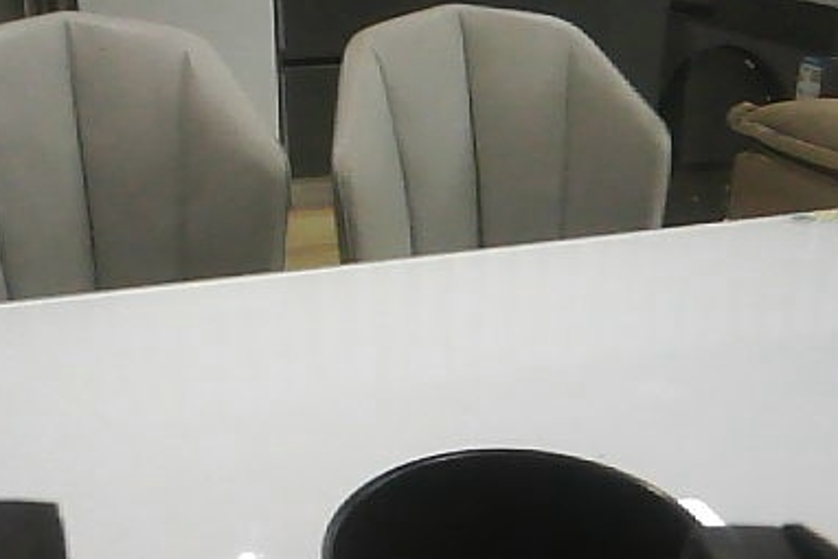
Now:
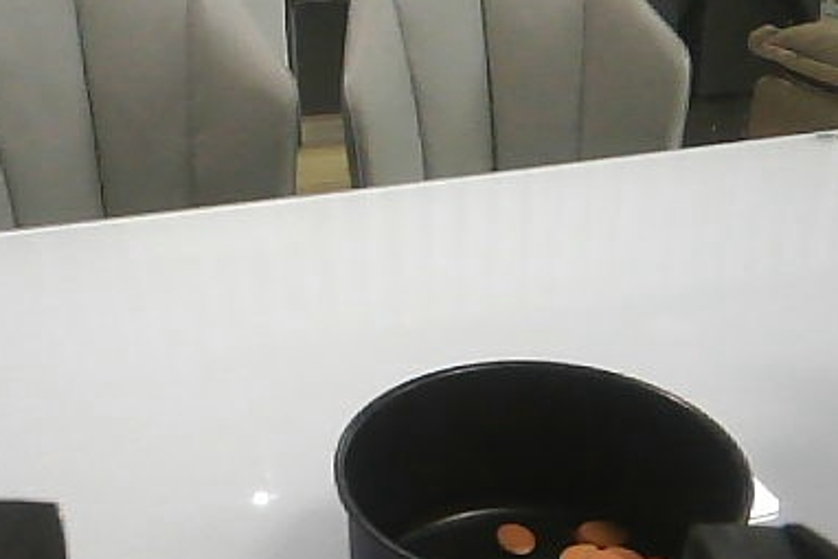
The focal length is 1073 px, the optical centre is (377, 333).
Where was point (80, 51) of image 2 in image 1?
[76, 122]
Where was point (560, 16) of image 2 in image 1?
[545, 94]
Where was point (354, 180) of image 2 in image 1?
[343, 252]
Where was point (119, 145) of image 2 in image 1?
[112, 213]
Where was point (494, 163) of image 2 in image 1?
[480, 236]
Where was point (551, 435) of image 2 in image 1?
[535, 521]
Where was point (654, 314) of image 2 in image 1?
[635, 395]
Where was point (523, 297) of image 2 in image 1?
[507, 376]
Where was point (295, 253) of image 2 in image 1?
[285, 328]
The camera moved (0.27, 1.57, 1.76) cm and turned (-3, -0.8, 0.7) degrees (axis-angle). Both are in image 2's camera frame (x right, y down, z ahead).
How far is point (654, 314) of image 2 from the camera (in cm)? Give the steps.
In image 1: (635, 395)
Lens distortion: small
Without the rotation = (635, 395) rotated by (3, 0.8, -0.7) degrees = (651, 336)
Disparity in y = 336 - 314 = 22 px
Pixels from centre = 336 - 333 = 3 px
Depth = (focal length × move down - pixels from centre × move ahead) / disparity = (1073 × 1.57 - 3 × 1.76) / 22 = (1684.61 - 5.28) / 22 = 1679.33 / 22 = 76.3 cm
